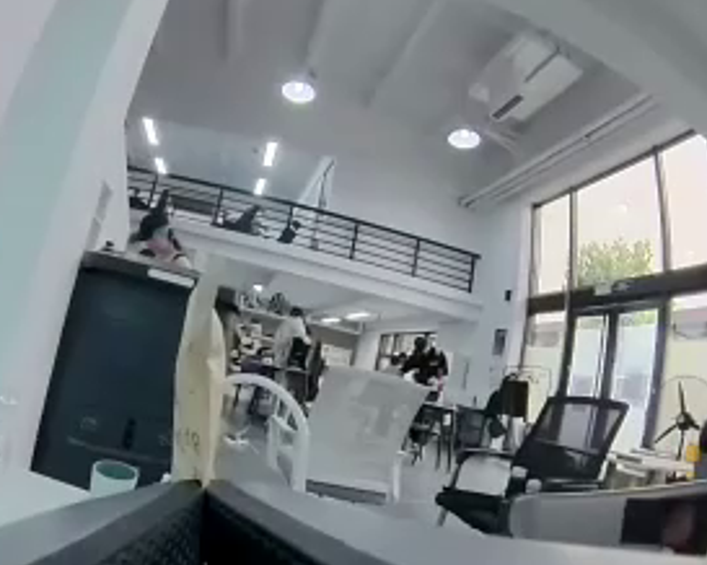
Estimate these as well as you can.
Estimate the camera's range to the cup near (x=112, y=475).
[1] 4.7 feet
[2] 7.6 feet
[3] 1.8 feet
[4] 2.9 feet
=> 3
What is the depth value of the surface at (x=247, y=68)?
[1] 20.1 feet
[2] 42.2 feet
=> 1
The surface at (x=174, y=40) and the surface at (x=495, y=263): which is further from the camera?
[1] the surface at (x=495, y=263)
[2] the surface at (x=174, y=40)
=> 1
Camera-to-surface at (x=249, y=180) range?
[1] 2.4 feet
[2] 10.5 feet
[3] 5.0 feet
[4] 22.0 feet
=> 4
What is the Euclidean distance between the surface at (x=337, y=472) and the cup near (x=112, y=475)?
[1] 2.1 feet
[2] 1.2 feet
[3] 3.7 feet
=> 3
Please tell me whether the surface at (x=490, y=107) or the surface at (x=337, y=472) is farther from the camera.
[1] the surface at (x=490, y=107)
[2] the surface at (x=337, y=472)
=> 1
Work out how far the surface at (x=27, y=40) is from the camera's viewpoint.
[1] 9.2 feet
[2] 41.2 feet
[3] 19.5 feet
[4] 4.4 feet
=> 4
